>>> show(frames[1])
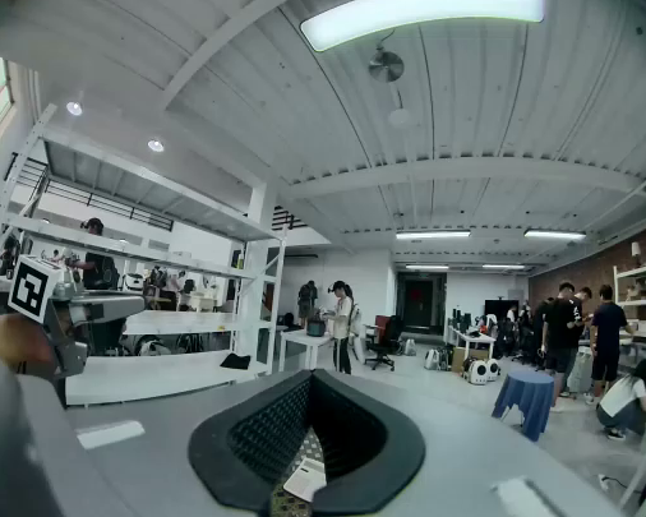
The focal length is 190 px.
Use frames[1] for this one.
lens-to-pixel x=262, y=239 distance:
1.91m.
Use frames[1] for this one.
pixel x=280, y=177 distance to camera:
2.58m.
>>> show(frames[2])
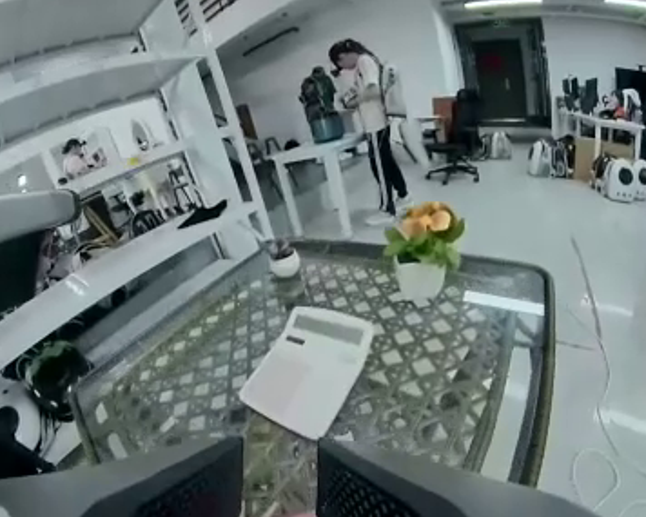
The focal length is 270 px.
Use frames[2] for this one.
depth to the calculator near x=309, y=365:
0.31m.
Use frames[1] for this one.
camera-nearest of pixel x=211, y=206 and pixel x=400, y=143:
Pixel x=211, y=206.
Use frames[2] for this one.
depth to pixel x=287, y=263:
0.53m.
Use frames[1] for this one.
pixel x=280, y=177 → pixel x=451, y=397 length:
3.95m.
